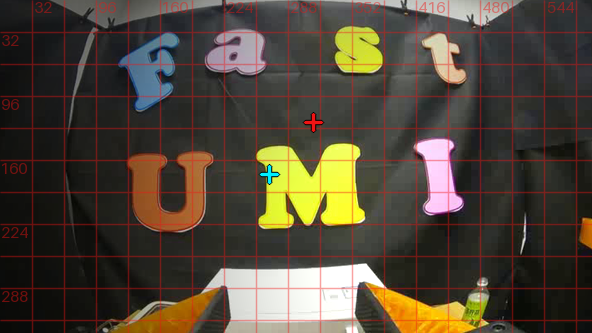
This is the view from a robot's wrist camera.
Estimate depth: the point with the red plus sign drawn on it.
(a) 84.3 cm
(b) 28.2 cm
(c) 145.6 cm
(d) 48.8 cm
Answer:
(a)
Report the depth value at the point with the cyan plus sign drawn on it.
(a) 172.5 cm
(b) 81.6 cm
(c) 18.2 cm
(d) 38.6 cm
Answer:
(b)
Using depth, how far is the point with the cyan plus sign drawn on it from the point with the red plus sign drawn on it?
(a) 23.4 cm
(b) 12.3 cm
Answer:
(a)
